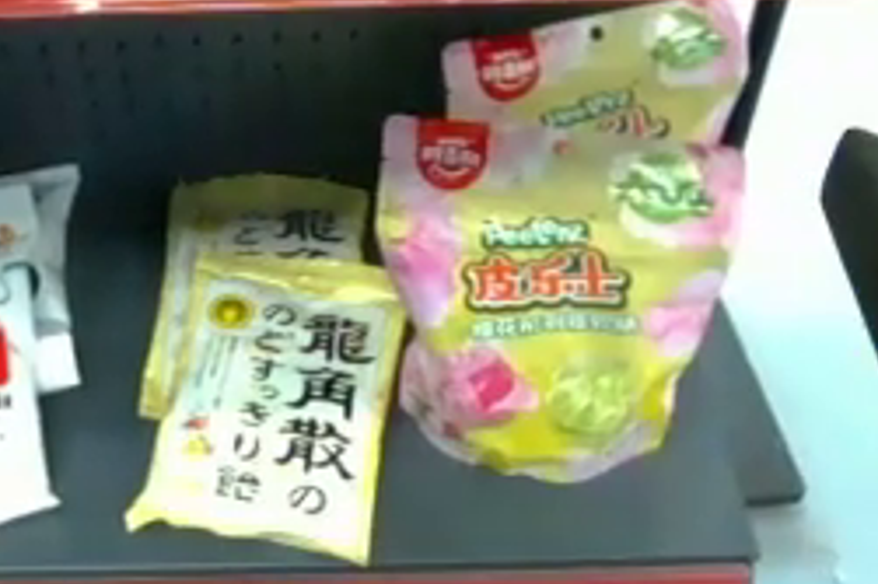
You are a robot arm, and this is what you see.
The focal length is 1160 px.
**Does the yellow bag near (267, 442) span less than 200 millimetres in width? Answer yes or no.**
yes

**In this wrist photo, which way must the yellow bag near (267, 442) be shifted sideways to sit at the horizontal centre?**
right

